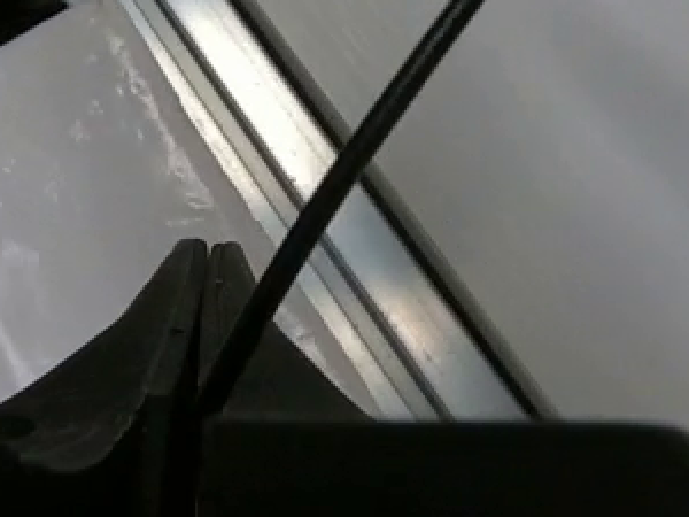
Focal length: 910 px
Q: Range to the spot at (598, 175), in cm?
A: 30.0 centimetres, roughly.
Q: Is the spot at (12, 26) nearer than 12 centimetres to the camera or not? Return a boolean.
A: False
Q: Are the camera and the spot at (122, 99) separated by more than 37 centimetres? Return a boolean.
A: False
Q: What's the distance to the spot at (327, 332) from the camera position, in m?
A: Roughly 0.280 metres from the viewpoint.
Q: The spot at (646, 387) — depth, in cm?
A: Somewhere near 28.4 centimetres.
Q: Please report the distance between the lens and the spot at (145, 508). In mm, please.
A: Roughly 45 millimetres from the viewpoint.
